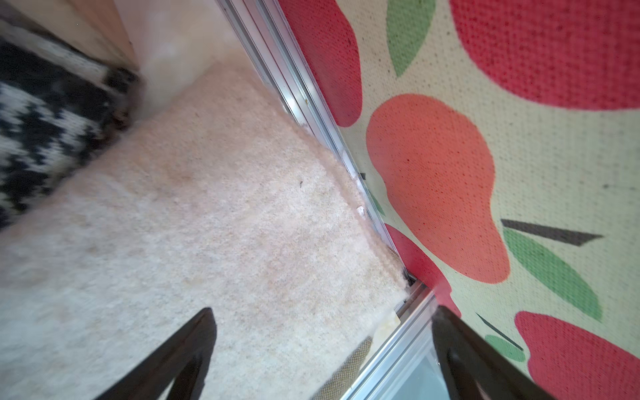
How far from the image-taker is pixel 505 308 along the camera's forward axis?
0.211 m

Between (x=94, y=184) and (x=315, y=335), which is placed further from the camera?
(x=315, y=335)

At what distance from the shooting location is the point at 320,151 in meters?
0.159

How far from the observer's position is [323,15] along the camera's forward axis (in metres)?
0.179

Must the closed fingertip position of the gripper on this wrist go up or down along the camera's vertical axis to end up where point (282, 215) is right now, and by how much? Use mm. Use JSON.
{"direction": "up", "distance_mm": 39}

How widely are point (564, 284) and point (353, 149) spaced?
200 millimetres

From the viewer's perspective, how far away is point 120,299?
12.0cm

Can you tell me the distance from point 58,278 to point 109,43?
111 millimetres

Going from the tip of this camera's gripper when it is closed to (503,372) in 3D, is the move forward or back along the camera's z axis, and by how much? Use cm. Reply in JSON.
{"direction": "back", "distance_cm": 3.3}

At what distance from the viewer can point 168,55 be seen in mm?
149

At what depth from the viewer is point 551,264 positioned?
0.145 meters

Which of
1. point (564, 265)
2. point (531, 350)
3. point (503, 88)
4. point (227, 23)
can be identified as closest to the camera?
point (503, 88)

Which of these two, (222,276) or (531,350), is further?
(531,350)

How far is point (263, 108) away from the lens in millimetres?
138

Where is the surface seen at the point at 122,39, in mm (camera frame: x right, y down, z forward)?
(-113, -83, 128)

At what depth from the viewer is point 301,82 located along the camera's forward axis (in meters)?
0.224

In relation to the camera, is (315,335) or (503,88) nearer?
(503,88)

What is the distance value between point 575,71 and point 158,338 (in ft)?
0.773

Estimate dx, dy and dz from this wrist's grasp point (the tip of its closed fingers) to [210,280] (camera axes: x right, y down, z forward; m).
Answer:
(-0.068, -0.002, 0.043)

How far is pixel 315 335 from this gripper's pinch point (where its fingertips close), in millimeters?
93

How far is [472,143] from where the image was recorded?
0.465ft

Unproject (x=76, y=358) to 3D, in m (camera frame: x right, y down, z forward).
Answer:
(-0.126, 0.079, 0.116)

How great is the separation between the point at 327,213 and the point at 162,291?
110 mm

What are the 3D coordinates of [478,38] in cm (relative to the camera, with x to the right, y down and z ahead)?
(7.7, -7.2, 10.9)

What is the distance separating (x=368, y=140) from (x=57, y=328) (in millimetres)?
249

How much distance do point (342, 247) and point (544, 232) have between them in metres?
0.125

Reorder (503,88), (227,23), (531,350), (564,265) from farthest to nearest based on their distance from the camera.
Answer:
(531,350) → (227,23) → (564,265) → (503,88)
